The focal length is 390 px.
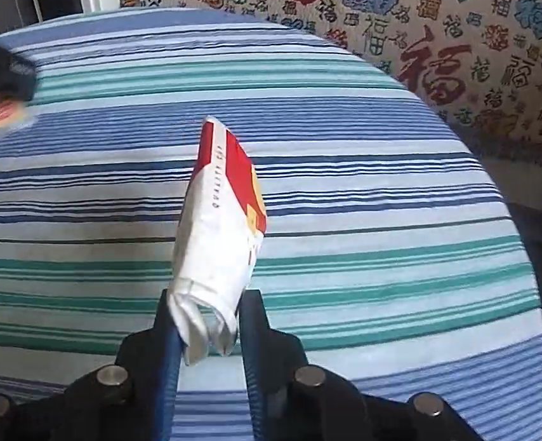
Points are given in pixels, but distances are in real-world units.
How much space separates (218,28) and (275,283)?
10.93 inches

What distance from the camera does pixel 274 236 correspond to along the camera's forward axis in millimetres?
185

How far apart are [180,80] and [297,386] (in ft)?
0.82

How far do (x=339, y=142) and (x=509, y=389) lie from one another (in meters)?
0.17

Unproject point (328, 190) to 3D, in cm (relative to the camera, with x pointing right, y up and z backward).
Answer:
(3.1, 1.6, -20.8)

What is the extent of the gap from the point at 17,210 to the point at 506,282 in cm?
26.5

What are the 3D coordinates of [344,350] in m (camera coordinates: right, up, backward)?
(0.031, -0.052, -0.150)

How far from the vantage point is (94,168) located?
206 millimetres

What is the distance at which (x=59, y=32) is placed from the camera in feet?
1.09

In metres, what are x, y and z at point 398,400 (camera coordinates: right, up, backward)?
(0.052, -0.071, -0.137)

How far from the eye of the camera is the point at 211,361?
0.470ft

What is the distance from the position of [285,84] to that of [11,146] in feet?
0.66

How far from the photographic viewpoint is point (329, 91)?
0.28 meters

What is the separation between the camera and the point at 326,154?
22.6 cm

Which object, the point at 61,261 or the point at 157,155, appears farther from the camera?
the point at 157,155

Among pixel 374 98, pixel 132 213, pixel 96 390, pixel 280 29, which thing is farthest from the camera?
pixel 280 29

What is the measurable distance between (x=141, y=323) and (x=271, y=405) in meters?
0.09

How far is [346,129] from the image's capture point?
9.64 inches

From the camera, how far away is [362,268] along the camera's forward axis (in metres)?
0.18

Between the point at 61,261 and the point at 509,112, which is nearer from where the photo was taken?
the point at 61,261

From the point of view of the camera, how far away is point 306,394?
0.245 ft

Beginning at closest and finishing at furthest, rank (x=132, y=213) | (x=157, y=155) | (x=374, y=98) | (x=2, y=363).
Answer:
(x=2, y=363), (x=132, y=213), (x=157, y=155), (x=374, y=98)

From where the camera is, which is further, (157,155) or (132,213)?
(157,155)
